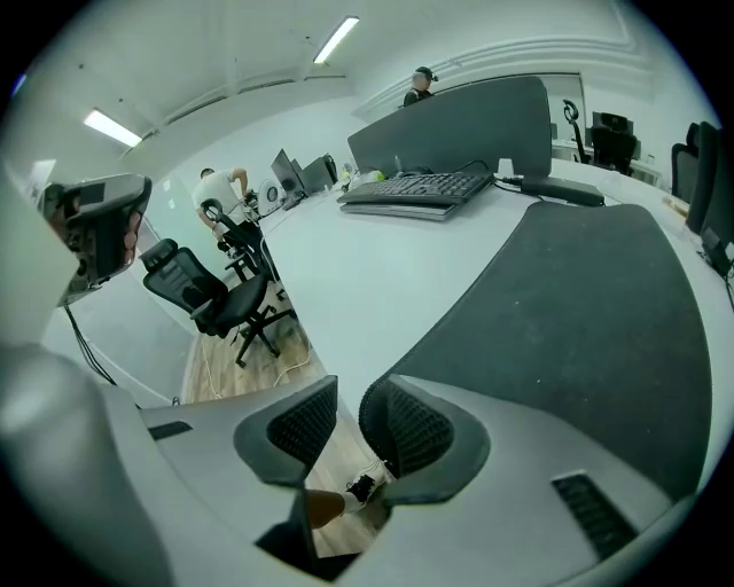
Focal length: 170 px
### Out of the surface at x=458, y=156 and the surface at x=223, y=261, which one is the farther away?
Probably the surface at x=223, y=261.

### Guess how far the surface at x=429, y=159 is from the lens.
Approximately 0.48 meters.

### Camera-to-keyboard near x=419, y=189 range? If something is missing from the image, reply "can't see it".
About 0.30 meters.

